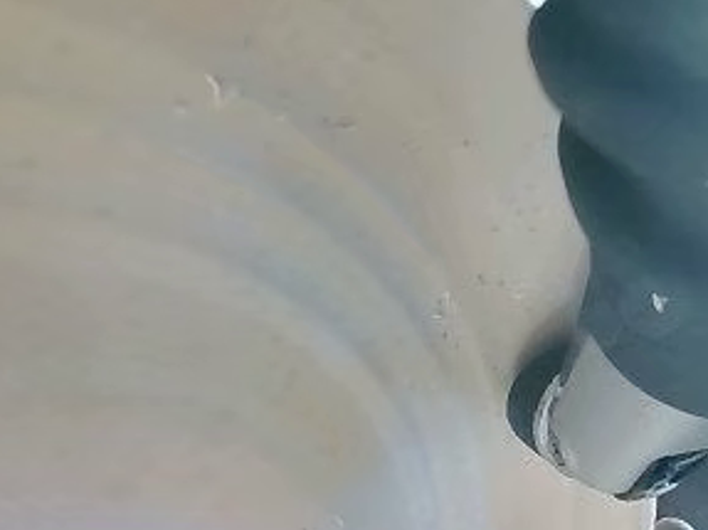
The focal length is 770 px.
<question>Distance of the spot at (309, 112) relative to the spot at (608, 70), in centimeters? Tell me briefly.</question>
<answer>About 5.4 cm.</answer>
<question>Please compute the straight-line distance between the spot at (689, 77) and the spot at (452, 523). In centimeters, please. Tell me briefly.</question>
<answer>9.7 cm</answer>
<question>Which of the two, the spot at (178, 425) or the spot at (452, 523), is further from the camera? Answer in a sentence.</question>
<answer>That would be the spot at (452, 523).</answer>
<question>The spot at (608, 70) — depth, in centimeters? Tell me briefly.</question>
<answer>Looks like 7.1 cm.</answer>
